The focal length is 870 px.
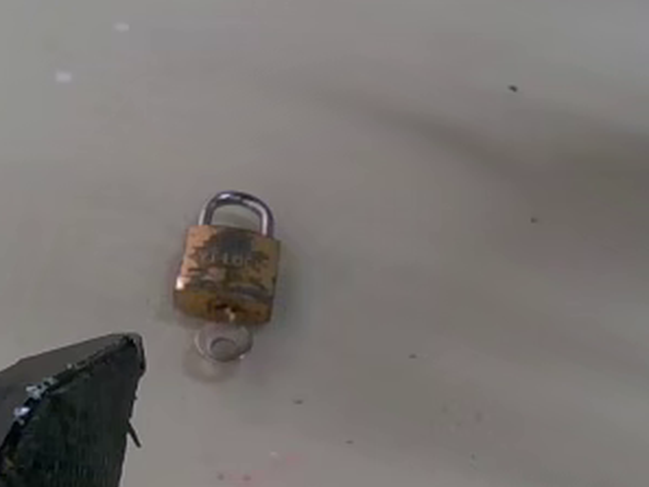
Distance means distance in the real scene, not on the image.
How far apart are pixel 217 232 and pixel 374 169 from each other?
0.062m

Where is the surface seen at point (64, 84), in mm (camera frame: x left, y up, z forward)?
(76, 46, 258)

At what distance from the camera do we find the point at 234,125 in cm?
25.7

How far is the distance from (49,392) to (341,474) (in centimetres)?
11.0

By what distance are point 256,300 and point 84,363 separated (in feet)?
0.377

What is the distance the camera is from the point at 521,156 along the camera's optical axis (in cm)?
27.6

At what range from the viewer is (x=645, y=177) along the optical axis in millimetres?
281

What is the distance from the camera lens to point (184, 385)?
0.186m

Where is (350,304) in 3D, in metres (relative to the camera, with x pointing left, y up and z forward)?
(-0.006, -0.015, 0.211)

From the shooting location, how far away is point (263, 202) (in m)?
0.233

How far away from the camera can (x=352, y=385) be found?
0.637 feet

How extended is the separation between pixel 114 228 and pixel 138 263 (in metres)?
0.013

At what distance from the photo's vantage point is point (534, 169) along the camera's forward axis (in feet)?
0.892

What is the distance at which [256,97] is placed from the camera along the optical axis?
269mm

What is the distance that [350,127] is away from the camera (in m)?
0.267

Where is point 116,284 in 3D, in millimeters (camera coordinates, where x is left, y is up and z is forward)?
(48, -10, 203)

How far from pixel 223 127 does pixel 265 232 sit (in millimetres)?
46

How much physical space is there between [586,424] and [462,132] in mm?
114
